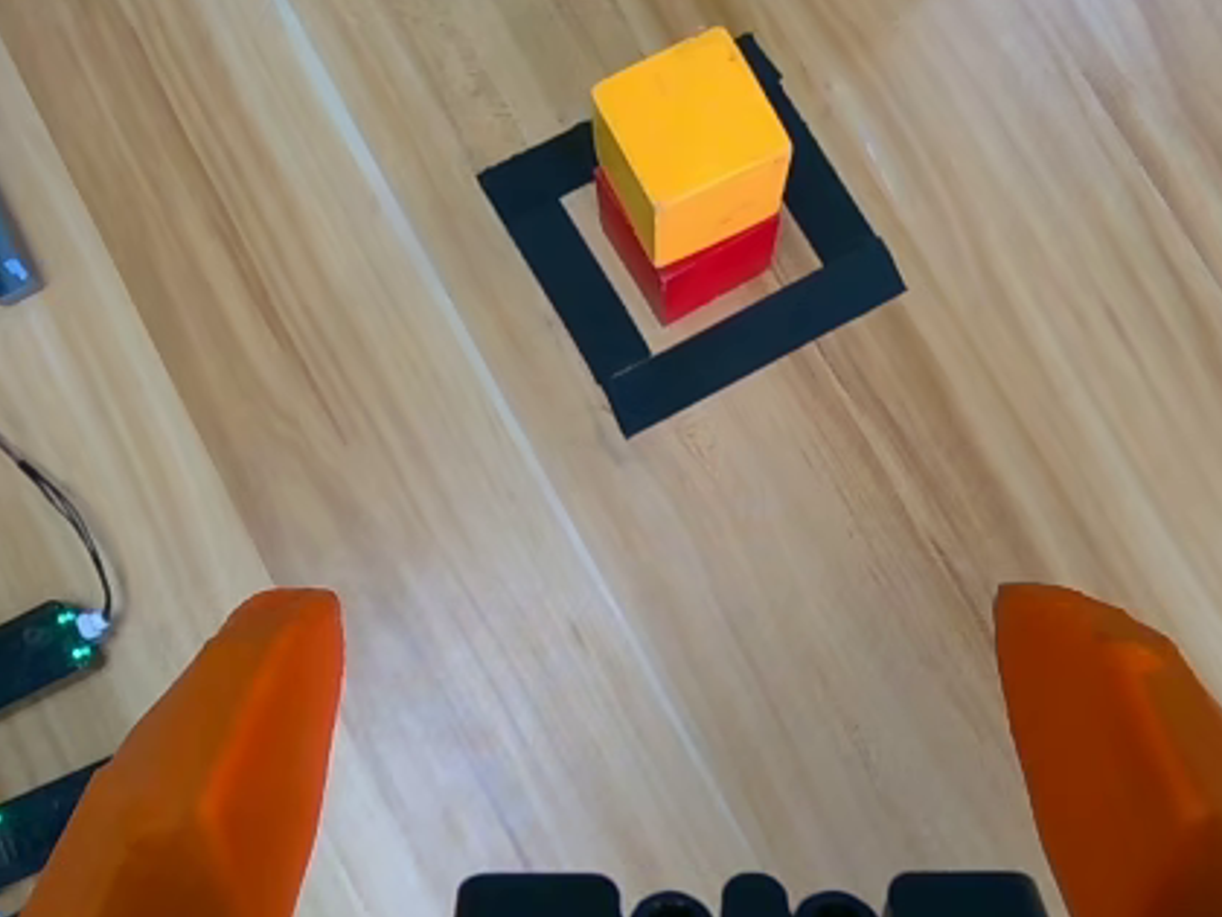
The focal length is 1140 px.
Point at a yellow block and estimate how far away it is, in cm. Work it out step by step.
Position in the image: (693, 144)
Edge pixels: (648, 59), (734, 230)
Size in the image = √((734 - 648)² + (230 - 59)²) = 191 px
Actual size ≈ 5.0 cm
Distance from the camera = focal length · actual size / size in the image = 1140 · 5.0 / 191 = 29.8 cm
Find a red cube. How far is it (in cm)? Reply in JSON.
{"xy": [679, 289], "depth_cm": 34.5}
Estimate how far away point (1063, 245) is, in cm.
36.5
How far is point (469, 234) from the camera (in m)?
0.371
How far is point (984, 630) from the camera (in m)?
0.351
